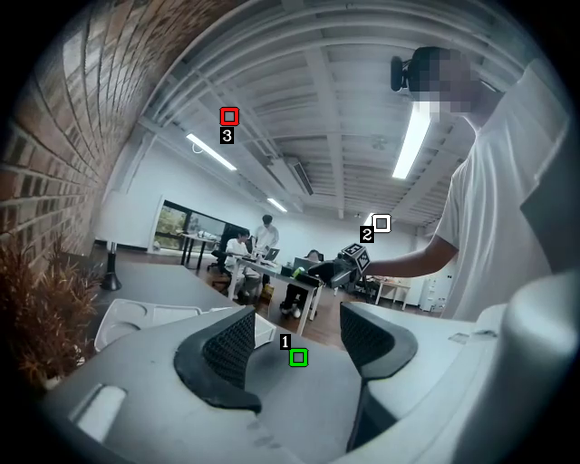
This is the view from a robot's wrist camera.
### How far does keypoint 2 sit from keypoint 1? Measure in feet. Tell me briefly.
Estimated: 16.3 ft.

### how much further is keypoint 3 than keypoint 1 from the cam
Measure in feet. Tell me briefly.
About 4.3 ft.

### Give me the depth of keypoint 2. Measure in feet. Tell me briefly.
I'd say 13.8 ft.

